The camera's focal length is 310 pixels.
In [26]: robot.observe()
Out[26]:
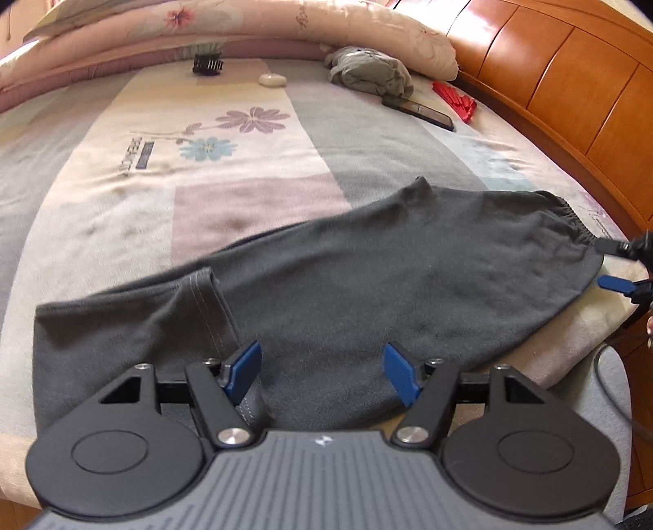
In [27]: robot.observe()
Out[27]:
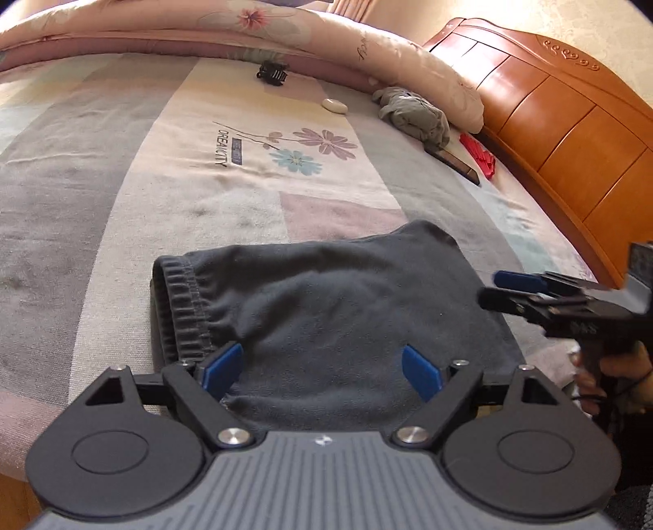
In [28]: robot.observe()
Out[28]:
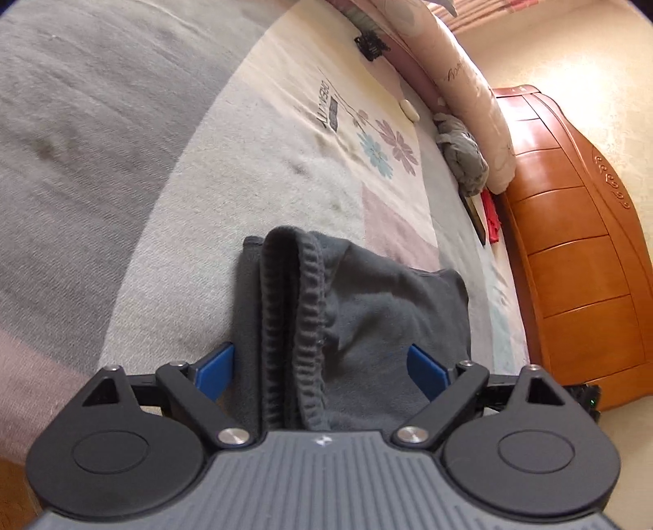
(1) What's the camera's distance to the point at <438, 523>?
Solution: Roughly 34 mm
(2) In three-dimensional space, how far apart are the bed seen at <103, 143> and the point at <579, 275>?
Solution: Roughly 1255 mm
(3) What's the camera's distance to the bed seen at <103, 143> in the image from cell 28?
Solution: Roughly 122 mm
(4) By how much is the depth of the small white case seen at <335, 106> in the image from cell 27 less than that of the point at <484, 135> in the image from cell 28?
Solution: 261 mm
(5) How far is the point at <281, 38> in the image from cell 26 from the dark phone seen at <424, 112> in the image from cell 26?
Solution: Roughly 456 mm
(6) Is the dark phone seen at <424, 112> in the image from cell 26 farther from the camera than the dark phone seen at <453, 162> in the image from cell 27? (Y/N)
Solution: N
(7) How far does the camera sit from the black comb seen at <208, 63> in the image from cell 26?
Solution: Roughly 524 mm
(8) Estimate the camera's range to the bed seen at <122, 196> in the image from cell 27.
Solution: Roughly 243 mm
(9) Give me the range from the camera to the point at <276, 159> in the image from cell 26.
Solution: Roughly 338 mm
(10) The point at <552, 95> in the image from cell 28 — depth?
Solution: Roughly 1197 mm
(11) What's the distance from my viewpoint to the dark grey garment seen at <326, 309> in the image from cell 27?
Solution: Roughly 220 mm
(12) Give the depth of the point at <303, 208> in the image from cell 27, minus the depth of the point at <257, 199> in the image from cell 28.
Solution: 132 mm
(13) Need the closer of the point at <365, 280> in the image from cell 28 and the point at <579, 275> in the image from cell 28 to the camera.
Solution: The point at <365, 280> in the image from cell 28
